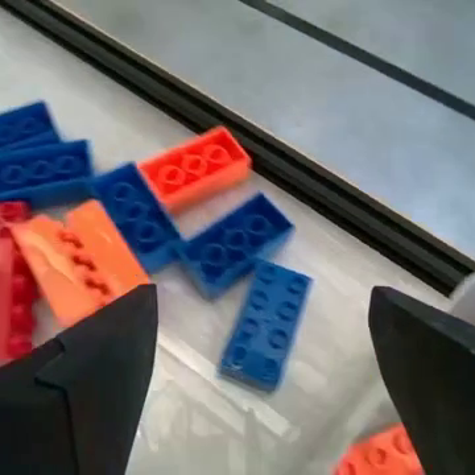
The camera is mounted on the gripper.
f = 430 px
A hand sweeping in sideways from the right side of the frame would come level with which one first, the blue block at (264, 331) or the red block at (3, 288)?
the blue block
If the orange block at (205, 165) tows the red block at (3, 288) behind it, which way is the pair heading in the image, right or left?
right
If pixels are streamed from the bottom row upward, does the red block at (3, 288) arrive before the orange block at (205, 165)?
yes
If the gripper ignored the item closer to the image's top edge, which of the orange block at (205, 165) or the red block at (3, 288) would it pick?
the red block
